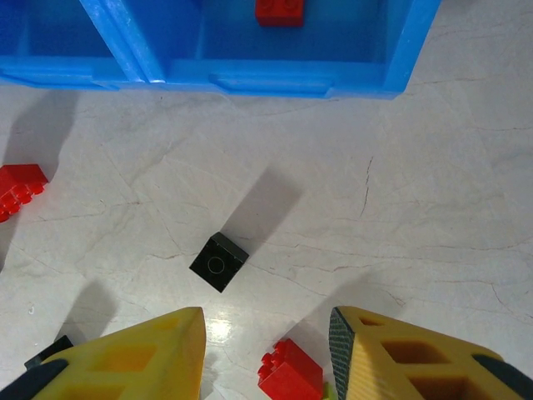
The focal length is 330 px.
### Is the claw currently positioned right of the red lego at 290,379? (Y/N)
N

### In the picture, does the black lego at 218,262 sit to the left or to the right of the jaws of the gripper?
left

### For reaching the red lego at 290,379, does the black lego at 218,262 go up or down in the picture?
down

